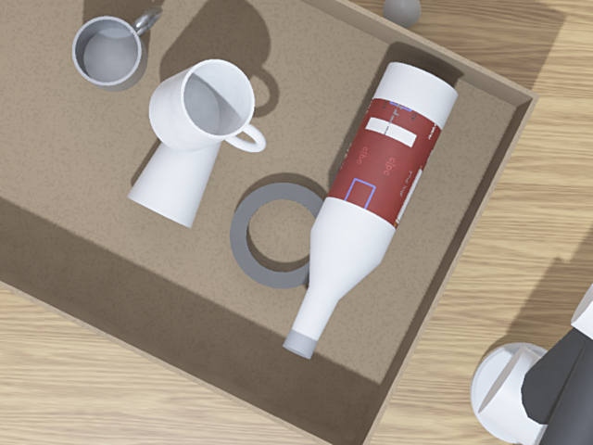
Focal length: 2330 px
A straight line from the ball at (x=402, y=12) to the cup at (x=175, y=182) would be 0.29 metres long.
In this image, the depth of the cup at (x=175, y=182) is roughly 2.37 metres.
The range from the camera to the ball at (x=402, y=12) is 2.40 metres.
The depth of the mug at (x=205, y=108) is 2.37 metres.
From the mug at (x=205, y=108) to the spot at (x=460, y=155) it is 0.28 metres.
From where the picture was taken, the spot at (x=261, y=100) is about 2.44 metres away.
The camera depth at the spot at (x=439, y=123) is 2.31 metres.
